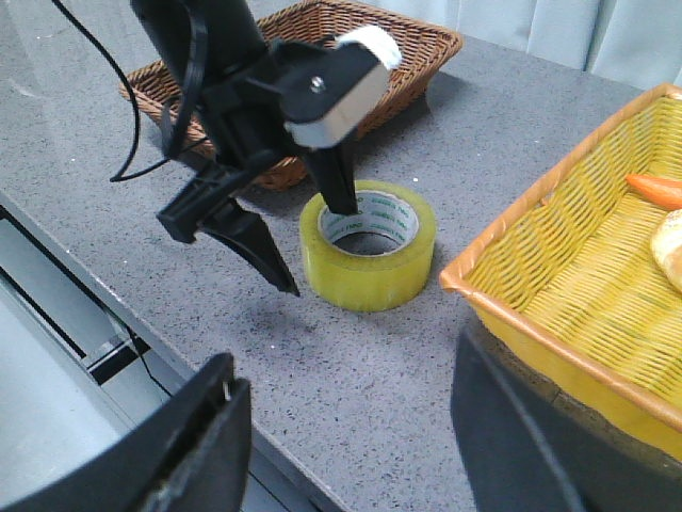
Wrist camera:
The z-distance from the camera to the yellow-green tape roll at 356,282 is 39.4 cm.
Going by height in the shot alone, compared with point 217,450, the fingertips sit higher.
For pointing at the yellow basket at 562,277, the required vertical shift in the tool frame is down.
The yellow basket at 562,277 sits 35.5 cm from the gripper's fingertips.
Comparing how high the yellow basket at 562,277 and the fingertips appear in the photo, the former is higher.
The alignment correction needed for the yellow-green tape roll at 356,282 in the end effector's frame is 0.9 cm right and 9.5 cm down.
